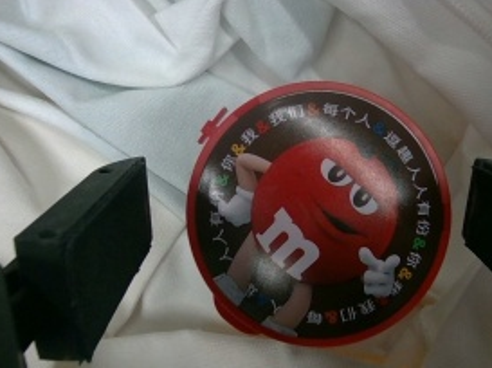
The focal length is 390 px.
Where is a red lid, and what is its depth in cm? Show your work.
Position in the image: (319, 210)
Opposite edges: (188, 213), (449, 213)
Apparent span = 449 - 188 = 261 px
True span ≈ 6.2 cm
Distance from the camera = focal length * true span / apparent span = 390 * 6.2 / 261 = 9.3 cm
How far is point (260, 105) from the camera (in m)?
0.095
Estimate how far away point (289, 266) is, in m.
0.091
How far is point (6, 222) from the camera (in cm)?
14.9
